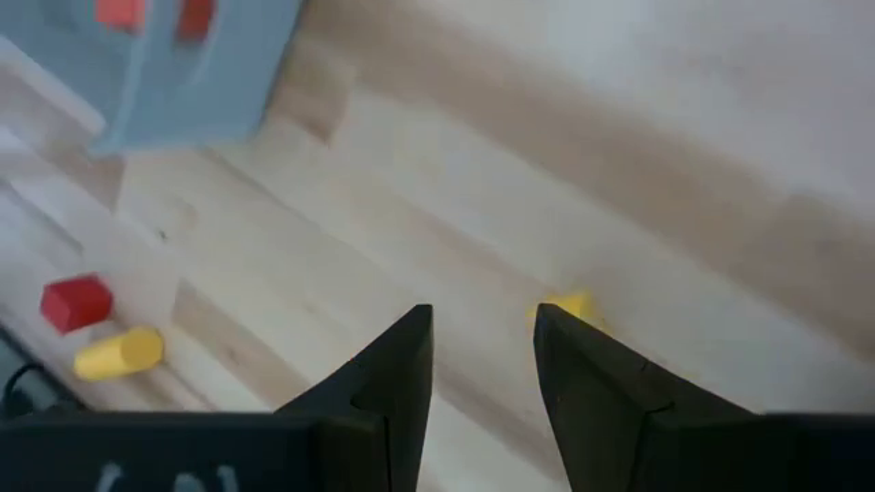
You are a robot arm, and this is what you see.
Query: For my lab report, what is the width of the yellow cylinder at (126, 354)? No need to be exact.
Result: About 3 centimetres, judging by the image.
Query: How big is the yellow cylinder at (126, 354) along its longest side? No need to be exact.
Result: Estimated 6 centimetres.
Query: For this image, determine the depth of the red block at (77, 298). No need to be exact.
Result: 32 centimetres or so.
